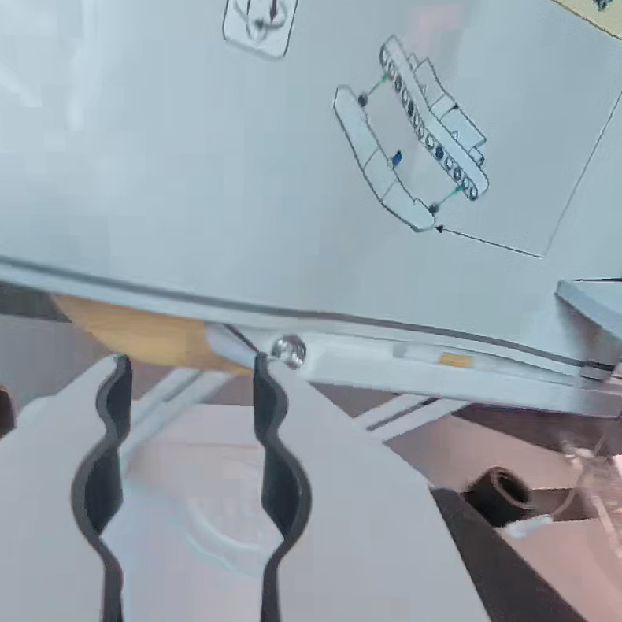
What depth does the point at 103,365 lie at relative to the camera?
118mm

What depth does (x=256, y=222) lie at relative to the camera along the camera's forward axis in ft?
0.567

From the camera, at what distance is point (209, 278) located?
16.7 cm

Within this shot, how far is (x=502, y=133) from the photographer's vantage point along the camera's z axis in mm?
215

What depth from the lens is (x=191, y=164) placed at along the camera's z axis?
6.31 inches
